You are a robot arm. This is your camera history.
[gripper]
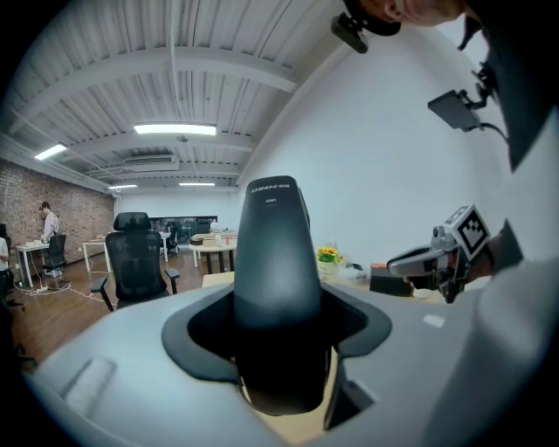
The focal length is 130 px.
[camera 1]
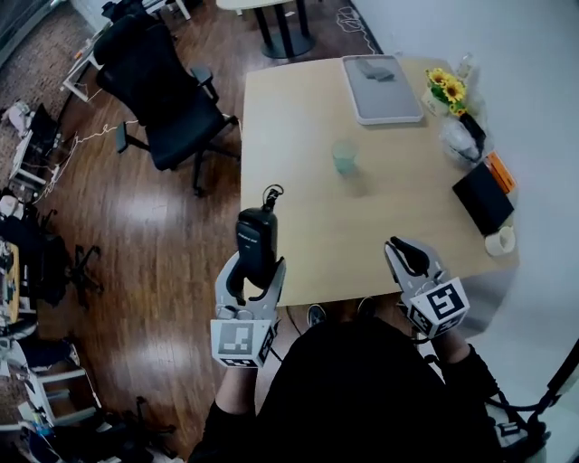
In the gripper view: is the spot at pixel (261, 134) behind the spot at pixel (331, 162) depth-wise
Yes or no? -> yes
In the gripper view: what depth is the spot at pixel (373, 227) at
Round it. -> I'd say 76cm.
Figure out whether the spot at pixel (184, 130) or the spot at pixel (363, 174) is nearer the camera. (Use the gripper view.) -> Should be the spot at pixel (363, 174).
